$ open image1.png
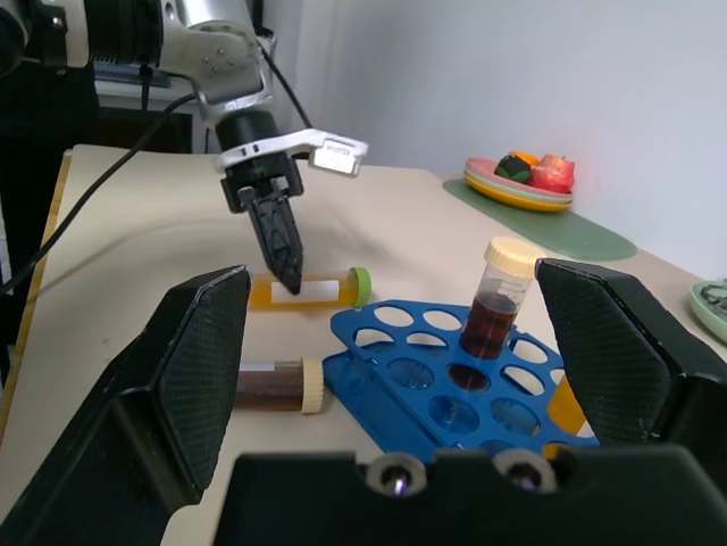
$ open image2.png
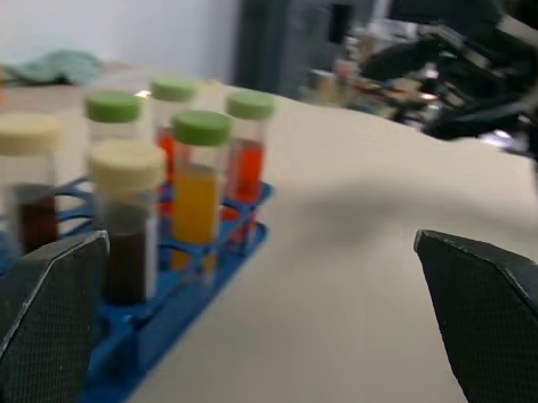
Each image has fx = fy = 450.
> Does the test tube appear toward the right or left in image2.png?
left
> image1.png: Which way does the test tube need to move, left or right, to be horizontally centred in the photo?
left
